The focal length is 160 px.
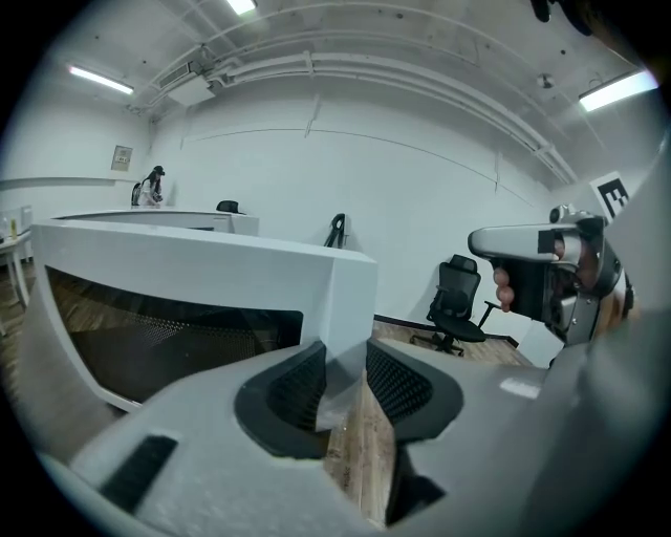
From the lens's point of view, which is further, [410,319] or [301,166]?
[410,319]

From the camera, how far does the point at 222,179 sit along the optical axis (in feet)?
6.048

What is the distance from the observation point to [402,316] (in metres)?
1.928

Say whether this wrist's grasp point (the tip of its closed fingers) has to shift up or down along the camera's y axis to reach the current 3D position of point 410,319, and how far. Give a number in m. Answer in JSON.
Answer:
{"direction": "down", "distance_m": 0.633}

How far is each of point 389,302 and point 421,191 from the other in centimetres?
138.6

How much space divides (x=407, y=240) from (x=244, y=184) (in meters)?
2.222

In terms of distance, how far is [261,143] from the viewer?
1681mm

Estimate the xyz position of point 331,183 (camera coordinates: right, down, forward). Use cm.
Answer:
(-8.1, -97.3, 170.4)

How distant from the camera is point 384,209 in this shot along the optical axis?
5.561 ft

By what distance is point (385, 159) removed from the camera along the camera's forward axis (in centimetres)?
157.2

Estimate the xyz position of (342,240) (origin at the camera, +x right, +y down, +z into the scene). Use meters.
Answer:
(0.034, -0.260, 1.537)

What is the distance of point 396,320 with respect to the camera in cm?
193.8

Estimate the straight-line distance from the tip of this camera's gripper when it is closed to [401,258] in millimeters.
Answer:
1827

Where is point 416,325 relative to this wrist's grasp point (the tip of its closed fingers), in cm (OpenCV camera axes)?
(103.3, 73.1, 182.0)

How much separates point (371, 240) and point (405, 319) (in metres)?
1.113

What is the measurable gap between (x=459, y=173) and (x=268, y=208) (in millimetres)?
2408

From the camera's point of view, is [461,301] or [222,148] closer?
[461,301]

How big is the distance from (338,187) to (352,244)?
0.691m

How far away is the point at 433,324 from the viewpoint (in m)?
1.910

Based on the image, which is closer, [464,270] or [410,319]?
[464,270]

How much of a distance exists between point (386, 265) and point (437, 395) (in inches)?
72.89

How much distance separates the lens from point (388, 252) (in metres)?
1.787

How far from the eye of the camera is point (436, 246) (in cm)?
170.0

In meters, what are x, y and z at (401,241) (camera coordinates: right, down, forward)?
(0.715, -0.293, 1.744)

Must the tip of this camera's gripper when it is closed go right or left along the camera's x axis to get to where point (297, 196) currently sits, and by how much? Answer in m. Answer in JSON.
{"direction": "left", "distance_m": 0.508}
